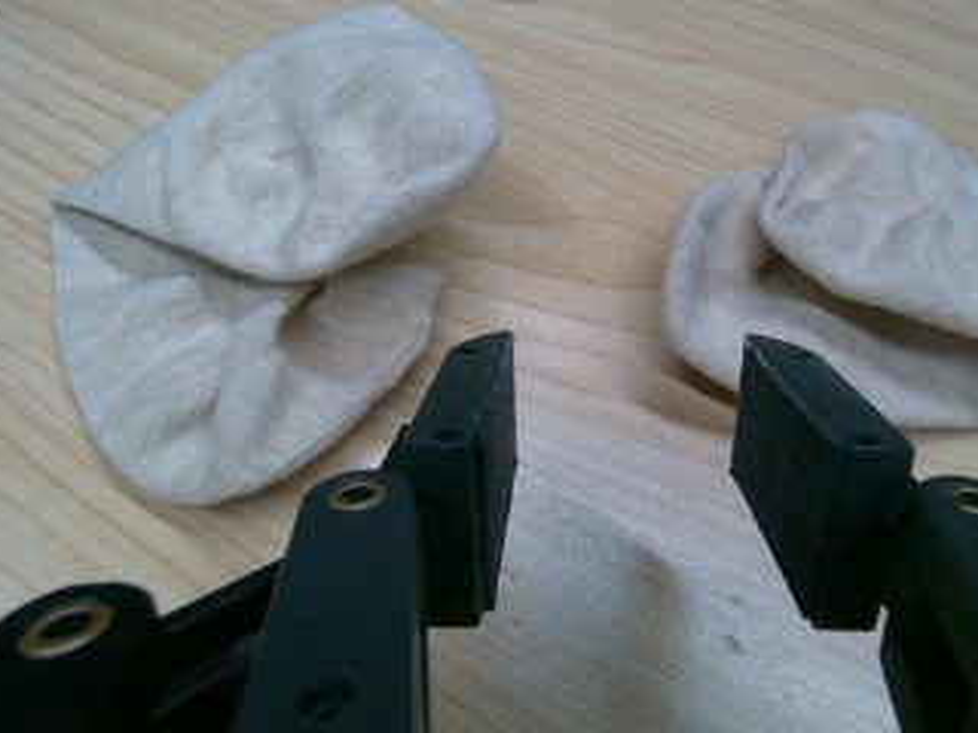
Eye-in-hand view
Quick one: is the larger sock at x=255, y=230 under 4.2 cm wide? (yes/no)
No
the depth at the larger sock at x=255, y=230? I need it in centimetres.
13.0 cm
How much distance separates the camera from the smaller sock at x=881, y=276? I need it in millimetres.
140 mm
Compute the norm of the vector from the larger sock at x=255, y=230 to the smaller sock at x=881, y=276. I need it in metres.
0.128 m
